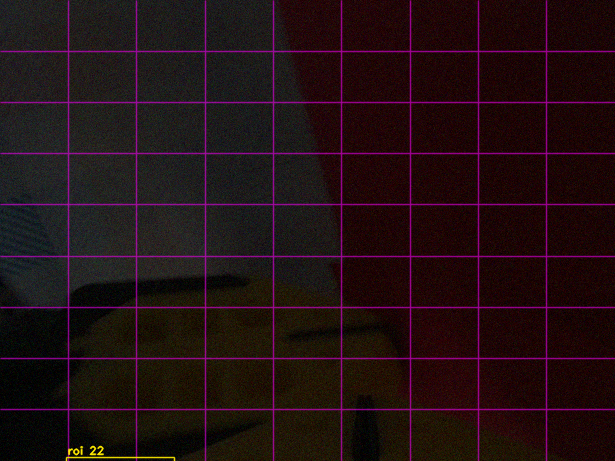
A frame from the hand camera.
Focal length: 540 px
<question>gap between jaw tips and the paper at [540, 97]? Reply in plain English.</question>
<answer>roughly 60 mm</answer>
